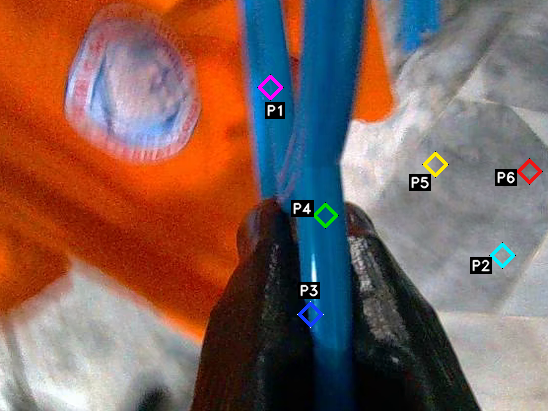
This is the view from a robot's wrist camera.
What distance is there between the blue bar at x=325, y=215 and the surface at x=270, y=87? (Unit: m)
0.042 metres
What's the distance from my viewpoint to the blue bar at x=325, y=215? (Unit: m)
0.061 metres
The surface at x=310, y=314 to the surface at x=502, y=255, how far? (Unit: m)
0.814 metres
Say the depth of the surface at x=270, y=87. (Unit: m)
0.091 metres
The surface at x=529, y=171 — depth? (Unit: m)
0.806 metres
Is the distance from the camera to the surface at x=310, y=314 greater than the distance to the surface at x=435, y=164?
No
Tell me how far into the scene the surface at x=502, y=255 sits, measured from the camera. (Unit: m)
0.750 metres
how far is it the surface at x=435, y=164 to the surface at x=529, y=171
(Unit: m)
0.181 metres
